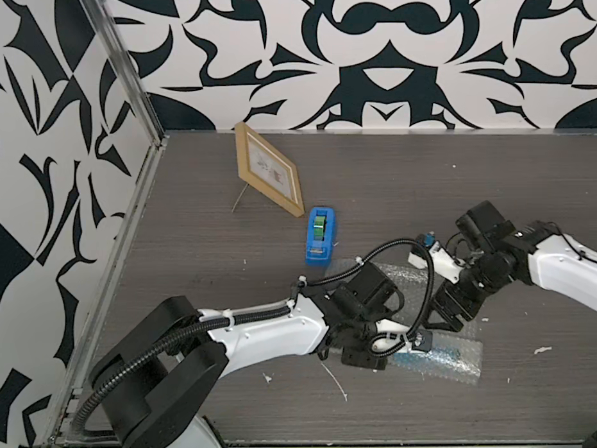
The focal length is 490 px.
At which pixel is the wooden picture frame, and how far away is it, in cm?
(263, 166), 102.2 cm
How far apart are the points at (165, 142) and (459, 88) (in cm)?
74.5
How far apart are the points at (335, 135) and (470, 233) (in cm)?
60.4
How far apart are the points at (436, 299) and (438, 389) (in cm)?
19.5
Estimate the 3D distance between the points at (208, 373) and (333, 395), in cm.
45.0
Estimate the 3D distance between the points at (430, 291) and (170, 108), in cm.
82.5
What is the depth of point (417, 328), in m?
0.743
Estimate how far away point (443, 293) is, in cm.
75.6
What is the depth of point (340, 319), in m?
0.640
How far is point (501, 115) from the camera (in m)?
1.231
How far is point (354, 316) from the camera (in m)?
0.688
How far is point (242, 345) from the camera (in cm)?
50.1
